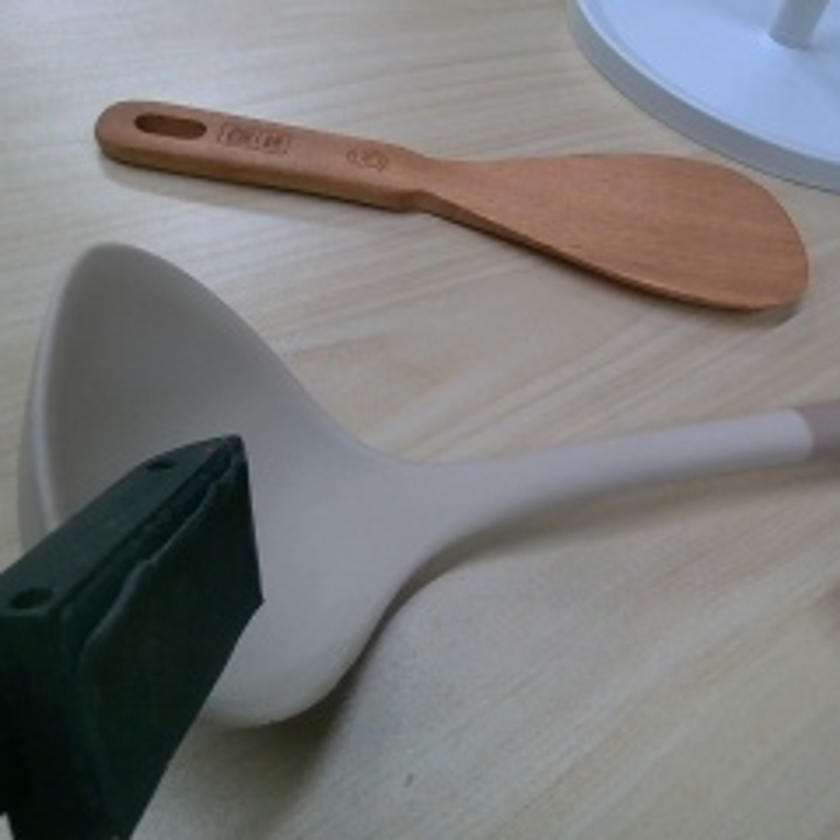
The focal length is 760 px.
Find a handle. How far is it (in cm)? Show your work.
Pixel: (173, 138)
Edges: (95, 125), (427, 181)
Span in the image = √((427 − 95)² + (181 − 125)²) = 337 px
Actual span ≈ 9.6 cm
Distance from the camera = focal length × actual span / span in the image = 760 × 9.6 / 337 = 21.6 cm
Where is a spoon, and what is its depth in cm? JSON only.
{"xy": [159, 376], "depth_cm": 13.8}
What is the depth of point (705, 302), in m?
0.230
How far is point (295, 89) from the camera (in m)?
0.260
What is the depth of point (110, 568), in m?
0.065
